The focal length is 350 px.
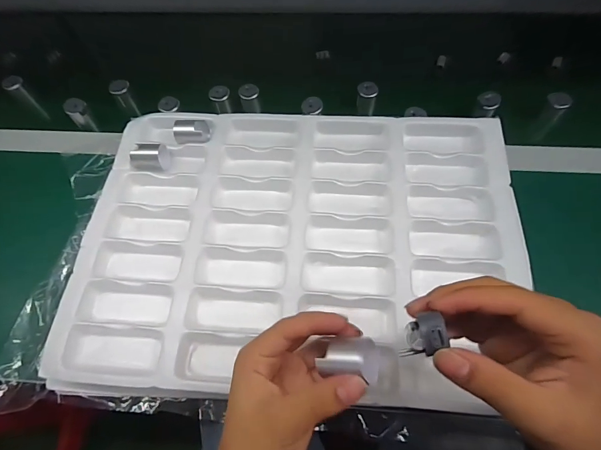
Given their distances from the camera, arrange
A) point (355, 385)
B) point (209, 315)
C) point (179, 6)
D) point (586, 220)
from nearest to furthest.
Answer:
point (355, 385)
point (209, 315)
point (586, 220)
point (179, 6)

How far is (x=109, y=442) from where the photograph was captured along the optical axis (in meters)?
0.943

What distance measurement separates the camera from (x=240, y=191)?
0.421 meters

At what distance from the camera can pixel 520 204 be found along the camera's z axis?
75.8 centimetres

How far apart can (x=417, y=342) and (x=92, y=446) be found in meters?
1.072

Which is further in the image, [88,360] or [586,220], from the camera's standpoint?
[586,220]

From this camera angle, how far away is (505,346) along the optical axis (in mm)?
236

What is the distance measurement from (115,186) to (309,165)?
22.7 cm

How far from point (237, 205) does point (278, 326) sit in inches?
7.27

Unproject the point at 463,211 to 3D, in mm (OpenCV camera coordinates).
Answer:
(185, -16, 403)

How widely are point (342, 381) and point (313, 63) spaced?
1.039 metres

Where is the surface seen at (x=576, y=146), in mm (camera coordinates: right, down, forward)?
(497, -142, 640)

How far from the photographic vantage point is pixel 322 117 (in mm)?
447

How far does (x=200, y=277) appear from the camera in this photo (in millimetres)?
364

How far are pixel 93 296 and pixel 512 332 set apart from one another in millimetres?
376

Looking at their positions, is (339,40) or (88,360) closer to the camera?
(88,360)

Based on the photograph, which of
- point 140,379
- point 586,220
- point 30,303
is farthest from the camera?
point 586,220

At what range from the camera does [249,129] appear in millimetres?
450

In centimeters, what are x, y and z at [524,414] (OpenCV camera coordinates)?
(11.7, 9.9, 18.5)

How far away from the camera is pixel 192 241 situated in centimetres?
37.8

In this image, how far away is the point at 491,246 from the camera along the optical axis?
367 millimetres

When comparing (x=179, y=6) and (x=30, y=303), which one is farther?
(x=179, y=6)

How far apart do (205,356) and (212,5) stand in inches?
41.28
